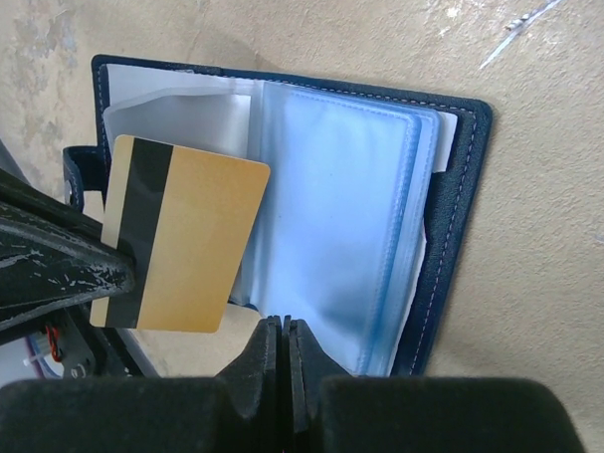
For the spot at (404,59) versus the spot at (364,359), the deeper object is the spot at (364,359).
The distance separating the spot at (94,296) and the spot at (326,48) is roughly 4.8 in.
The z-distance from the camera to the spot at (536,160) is 4.5 in.
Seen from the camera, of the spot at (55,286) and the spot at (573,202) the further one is the spot at (55,286).
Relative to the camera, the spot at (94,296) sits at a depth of 6.2 in.
